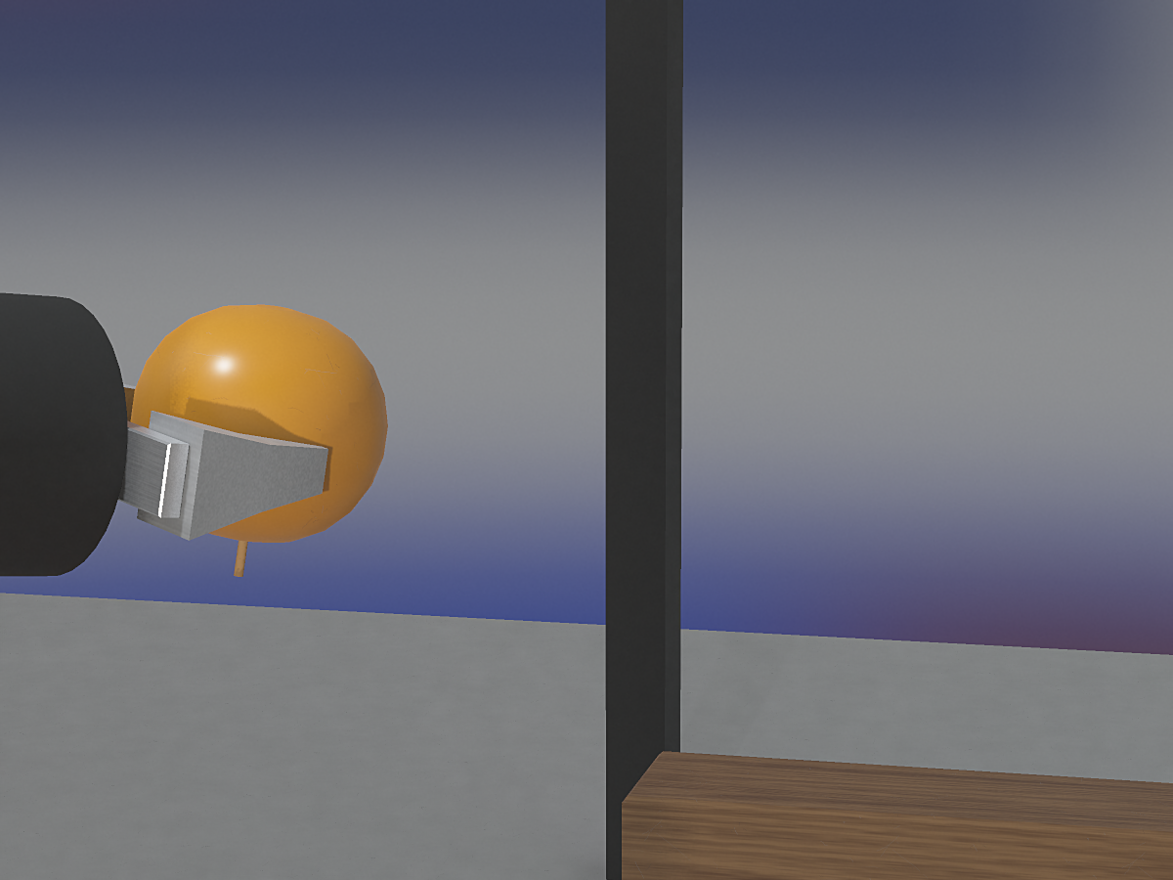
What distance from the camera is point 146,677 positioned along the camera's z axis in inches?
181.94

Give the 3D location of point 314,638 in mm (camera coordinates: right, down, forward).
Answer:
(-462, 336, 4884)

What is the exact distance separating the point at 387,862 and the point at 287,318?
300.5cm

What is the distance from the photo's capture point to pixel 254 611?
5.08 metres

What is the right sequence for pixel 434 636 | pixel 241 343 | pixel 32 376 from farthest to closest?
pixel 434 636 → pixel 241 343 → pixel 32 376

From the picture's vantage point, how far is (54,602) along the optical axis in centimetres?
515.2

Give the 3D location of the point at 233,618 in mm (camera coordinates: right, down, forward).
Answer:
(-618, 312, 5028)

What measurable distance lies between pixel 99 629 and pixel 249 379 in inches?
169.97

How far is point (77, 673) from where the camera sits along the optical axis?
4.65 meters

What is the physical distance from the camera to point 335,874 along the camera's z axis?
362.8 centimetres

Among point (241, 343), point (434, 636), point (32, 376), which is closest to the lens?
point (32, 376)

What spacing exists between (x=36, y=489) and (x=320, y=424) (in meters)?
0.08

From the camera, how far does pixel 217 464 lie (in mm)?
673

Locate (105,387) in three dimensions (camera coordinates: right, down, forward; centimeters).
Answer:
(-11.3, -1.2, 67.7)

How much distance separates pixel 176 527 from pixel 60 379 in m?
0.04

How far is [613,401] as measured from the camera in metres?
3.49

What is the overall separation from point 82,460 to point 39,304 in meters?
0.04

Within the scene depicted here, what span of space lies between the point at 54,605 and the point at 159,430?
4.54 m

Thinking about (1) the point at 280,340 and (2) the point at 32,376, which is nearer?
(2) the point at 32,376

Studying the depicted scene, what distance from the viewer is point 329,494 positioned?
72.4 cm

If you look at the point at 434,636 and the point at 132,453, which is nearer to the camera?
the point at 132,453

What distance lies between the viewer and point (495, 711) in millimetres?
4409
